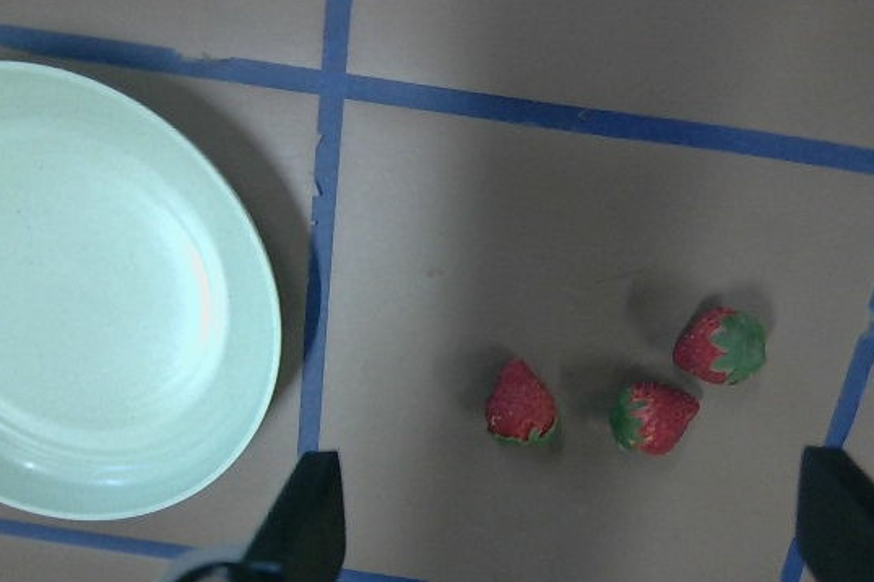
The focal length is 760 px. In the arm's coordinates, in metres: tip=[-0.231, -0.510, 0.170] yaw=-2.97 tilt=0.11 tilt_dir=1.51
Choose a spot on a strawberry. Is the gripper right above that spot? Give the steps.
Strawberry: pixel (718, 348)
Spot straight below the gripper: (559, 257)
Error right in the picture ≈ 0.063 m
Error up in the picture ≈ -0.030 m
Picture right, in the arm's axes = (cos(yaw), sin(yaw)) = (cos(-2.97), sin(-2.97)) = (-0.985, -0.171)
Picture up, in the arm's axes = (-sin(yaw), cos(yaw)) = (0.171, -0.985)
Move = error right · picture right + error up · picture up = 0.063 · (-0.985, -0.171) + (-0.030) · (0.171, -0.985) = (-0.067, 0.019) m
New position = tip + move = (-0.231, -0.510) + (-0.067, 0.019) = (-0.298, -0.491) m
Distance to move = √((-0.067)² + 0.019²) = 0.070 m
Lined up (within 0.02 m)? 0.070 ≥ 0.02, so no
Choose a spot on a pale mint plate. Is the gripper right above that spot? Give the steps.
Pale mint plate: pixel (130, 308)
Spot straight below the gripper: (559, 257)
Error right in the picture ≈ -0.183 m
Error up in the picture ≈ -0.019 m
Picture right, in the arm's axes = (cos(yaw), sin(yaw)) = (cos(-2.97), sin(-2.97)) = (-0.985, -0.171)
Picture up, in the arm's axes = (-sin(yaw), cos(yaw)) = (0.171, -0.985)
Move = error right · picture right + error up · picture up = -0.183 · (-0.985, -0.171) + (-0.019) · (0.171, -0.985) = (0.177, 0.050) m
New position = tip + move = (-0.231, -0.510) + (0.177, 0.050) = (-0.054, -0.460) m
Distance to move = √(0.177² + 0.050²) = 0.184 m
Lined up (within 0.02 m)? 0.184 ≥ 0.02, so no
